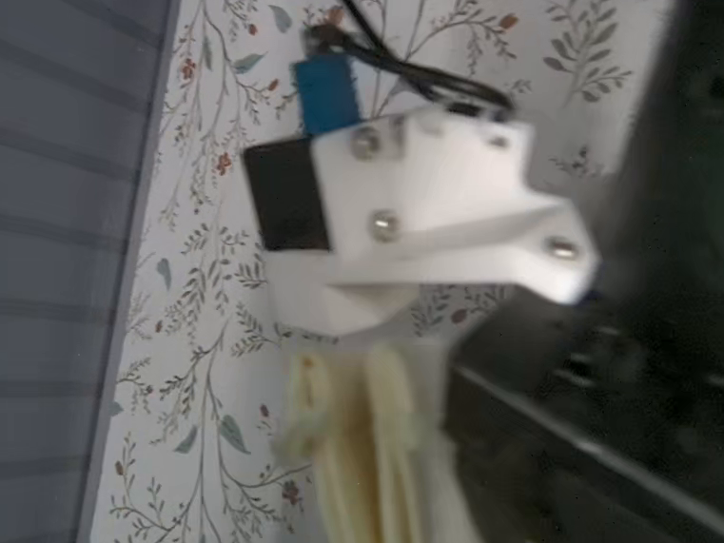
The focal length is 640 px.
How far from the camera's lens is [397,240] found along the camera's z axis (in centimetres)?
14.1

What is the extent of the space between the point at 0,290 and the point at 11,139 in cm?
10.4

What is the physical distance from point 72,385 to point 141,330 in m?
0.085

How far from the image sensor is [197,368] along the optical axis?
0.462 m

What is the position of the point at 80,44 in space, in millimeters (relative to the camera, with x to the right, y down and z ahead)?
(-220, -169, 516)

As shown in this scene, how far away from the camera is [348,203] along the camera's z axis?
144 millimetres

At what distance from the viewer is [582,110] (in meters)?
0.316

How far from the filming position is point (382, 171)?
0.140m

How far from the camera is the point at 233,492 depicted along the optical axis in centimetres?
42.6

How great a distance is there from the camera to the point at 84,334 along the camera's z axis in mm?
542

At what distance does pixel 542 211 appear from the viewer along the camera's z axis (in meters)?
0.127

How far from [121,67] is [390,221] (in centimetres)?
47.7

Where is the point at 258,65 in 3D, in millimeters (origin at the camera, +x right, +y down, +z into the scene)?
(-73, -141, 466)

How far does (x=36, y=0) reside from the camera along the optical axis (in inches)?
19.19

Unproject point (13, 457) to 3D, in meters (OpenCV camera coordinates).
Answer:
(-0.260, 0.131, 0.507)
